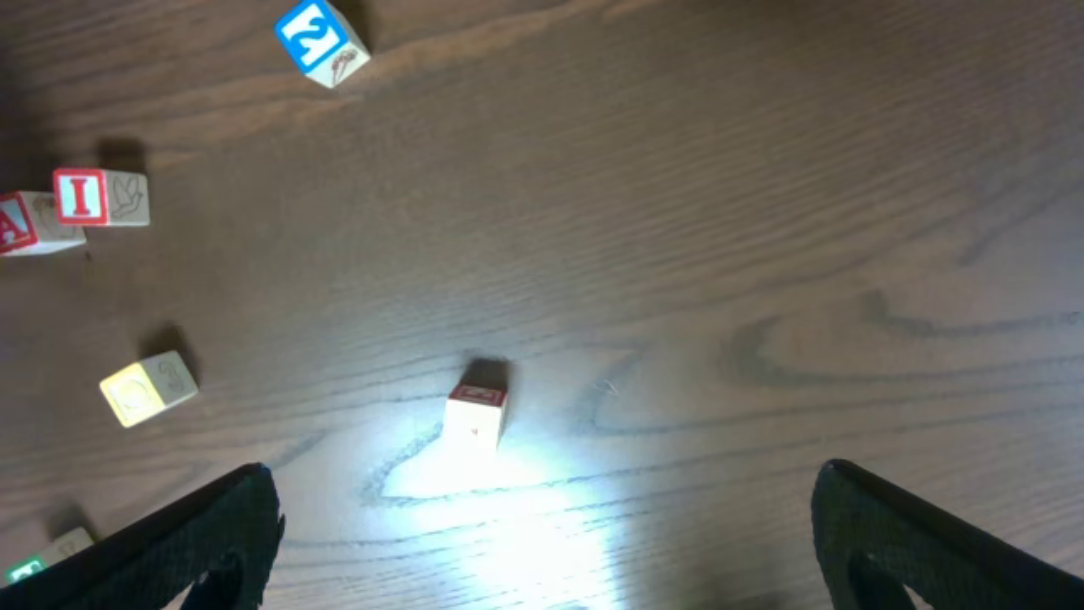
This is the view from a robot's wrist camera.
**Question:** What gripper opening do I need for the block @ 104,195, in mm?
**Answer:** 29 mm.

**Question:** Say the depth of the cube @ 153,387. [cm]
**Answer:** 30.8 cm.

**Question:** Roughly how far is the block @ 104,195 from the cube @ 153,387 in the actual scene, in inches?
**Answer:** 4.2 in.

